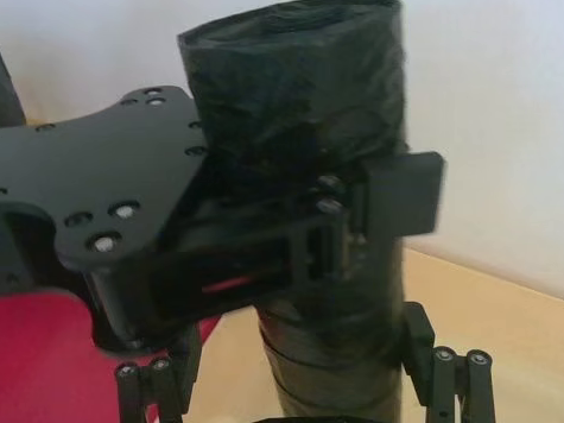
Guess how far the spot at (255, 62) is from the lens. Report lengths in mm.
~84 millimeters
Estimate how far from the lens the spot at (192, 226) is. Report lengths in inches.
~4.0 inches
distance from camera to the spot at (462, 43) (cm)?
~22.9 centimeters
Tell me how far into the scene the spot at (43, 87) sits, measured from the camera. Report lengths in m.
~0.404 meters
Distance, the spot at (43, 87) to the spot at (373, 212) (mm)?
~392 millimeters
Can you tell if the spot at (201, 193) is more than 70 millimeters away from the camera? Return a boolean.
true
